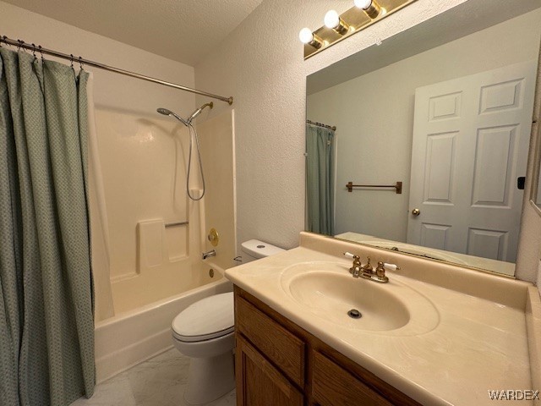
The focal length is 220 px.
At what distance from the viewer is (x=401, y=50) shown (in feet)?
2.82

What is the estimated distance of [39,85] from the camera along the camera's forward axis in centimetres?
108

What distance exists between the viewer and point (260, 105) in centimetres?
144

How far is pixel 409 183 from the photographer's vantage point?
0.88 m

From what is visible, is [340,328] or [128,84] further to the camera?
[128,84]

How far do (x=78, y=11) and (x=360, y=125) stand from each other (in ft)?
6.25

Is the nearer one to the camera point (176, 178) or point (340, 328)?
point (340, 328)

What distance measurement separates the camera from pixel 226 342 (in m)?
1.10

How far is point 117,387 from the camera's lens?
4.09 ft

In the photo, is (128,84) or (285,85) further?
(128,84)

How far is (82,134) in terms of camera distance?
1.17 m

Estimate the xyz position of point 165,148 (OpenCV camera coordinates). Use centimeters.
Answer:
(-98, -51, 205)

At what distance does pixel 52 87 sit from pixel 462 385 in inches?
72.3

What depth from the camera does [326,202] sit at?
116cm

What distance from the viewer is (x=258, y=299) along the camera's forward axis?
75 centimetres

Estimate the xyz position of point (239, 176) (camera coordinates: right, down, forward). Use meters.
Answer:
(-0.24, -0.20, 1.69)

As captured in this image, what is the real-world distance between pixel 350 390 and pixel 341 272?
0.42m

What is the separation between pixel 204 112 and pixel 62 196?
131cm

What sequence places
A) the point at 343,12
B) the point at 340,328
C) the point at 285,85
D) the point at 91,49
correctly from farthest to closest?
the point at 91,49 → the point at 285,85 → the point at 343,12 → the point at 340,328

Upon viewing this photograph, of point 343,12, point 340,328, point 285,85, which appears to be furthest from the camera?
point 285,85

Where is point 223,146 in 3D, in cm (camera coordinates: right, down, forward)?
(-39, -46, 181)

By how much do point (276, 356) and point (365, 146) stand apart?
35.3 inches

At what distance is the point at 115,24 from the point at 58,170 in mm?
1171
